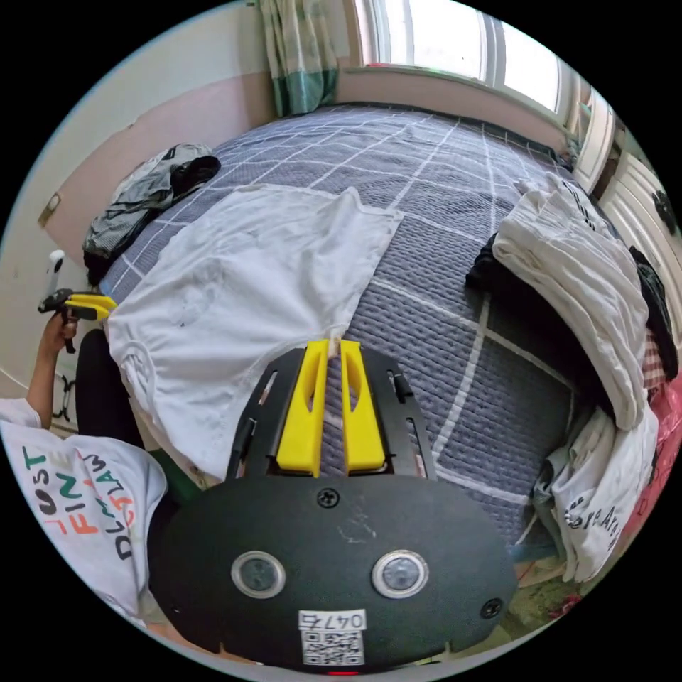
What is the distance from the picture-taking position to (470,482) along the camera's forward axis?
0.431 ft

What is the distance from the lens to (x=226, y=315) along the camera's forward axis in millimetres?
206

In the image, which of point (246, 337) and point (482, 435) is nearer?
point (482, 435)

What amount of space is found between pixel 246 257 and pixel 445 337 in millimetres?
265

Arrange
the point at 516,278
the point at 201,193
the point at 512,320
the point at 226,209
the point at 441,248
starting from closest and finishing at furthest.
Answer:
1. the point at 516,278
2. the point at 512,320
3. the point at 441,248
4. the point at 226,209
5. the point at 201,193

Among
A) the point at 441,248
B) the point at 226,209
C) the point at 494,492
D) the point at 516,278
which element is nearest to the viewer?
the point at 494,492

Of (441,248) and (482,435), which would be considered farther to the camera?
(441,248)

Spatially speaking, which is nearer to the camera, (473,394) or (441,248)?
(473,394)

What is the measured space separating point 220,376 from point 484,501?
0.289m

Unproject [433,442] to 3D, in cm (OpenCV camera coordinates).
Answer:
(7.8, 8.4, 14.9)

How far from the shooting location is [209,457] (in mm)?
155

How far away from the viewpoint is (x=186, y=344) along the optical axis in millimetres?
196

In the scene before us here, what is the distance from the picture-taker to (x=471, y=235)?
226mm

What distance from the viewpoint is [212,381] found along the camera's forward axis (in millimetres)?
182

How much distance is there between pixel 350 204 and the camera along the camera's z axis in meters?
0.269

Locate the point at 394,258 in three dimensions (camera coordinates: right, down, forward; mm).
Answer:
(61, -103, 218)

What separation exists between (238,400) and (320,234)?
22.7cm

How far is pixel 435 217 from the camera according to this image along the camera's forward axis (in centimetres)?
24.6

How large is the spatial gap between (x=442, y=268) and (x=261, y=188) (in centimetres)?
38.6

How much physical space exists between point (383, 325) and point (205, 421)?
206 mm

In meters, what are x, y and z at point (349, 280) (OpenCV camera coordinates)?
(0.007, -0.071, 0.209)

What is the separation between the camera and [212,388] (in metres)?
0.181

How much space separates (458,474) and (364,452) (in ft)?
0.470
